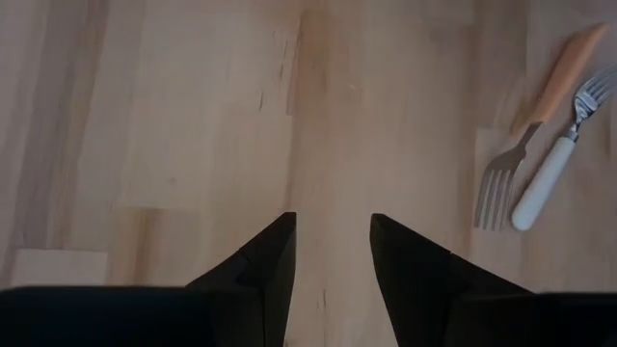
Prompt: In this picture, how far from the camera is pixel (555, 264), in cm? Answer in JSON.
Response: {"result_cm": 24.3}

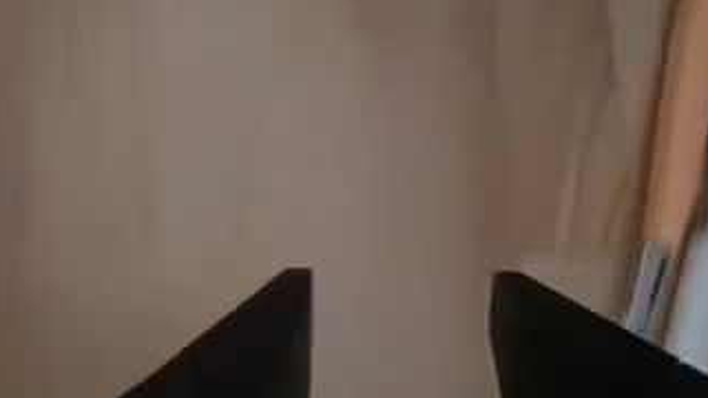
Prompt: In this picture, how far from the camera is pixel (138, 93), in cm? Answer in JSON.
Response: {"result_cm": 15.3}

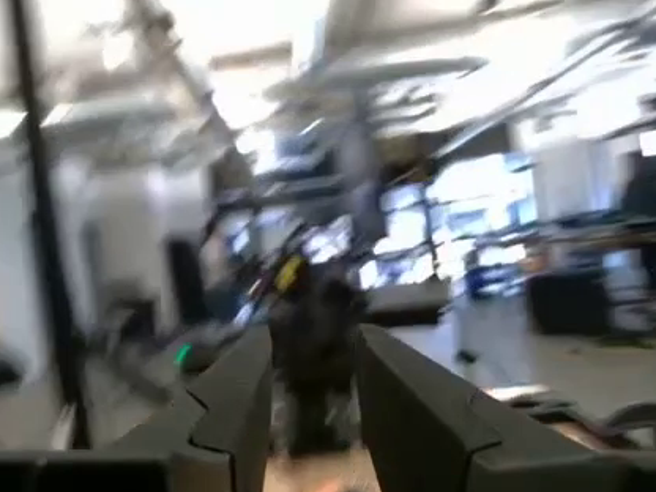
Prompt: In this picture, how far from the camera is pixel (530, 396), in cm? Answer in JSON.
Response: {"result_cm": 84.4}

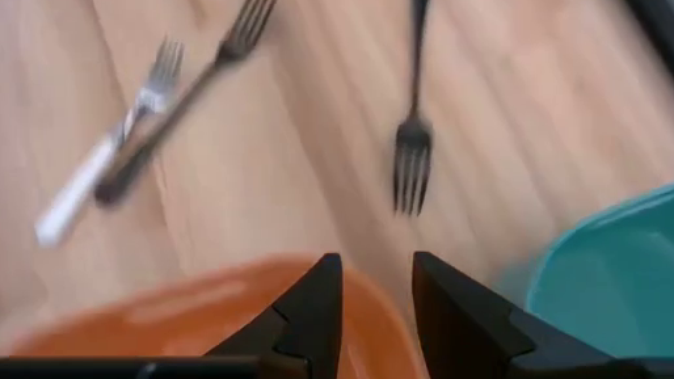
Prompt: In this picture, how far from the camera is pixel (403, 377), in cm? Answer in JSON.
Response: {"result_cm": 19.8}

